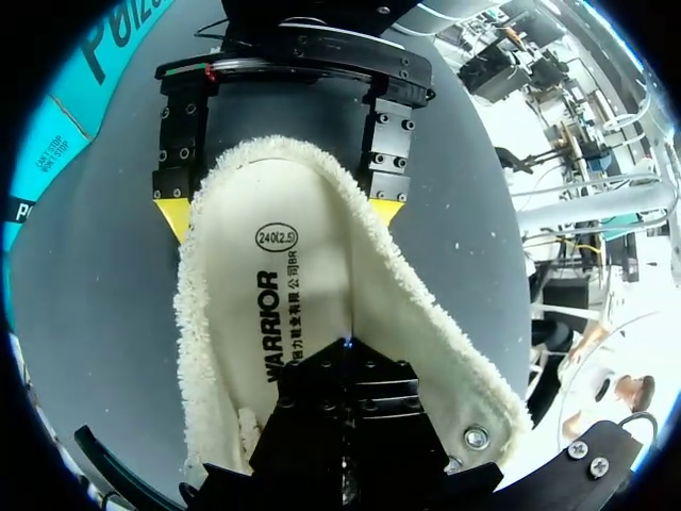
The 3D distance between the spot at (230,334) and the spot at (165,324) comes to 5 cm.
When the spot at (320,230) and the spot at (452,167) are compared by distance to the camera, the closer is the spot at (320,230).
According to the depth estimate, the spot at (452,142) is 16 cm from the camera.
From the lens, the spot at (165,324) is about 9 cm away.
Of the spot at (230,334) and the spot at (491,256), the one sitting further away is the spot at (491,256).
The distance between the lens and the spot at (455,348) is 7 cm.
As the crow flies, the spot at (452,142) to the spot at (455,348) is 17 cm.
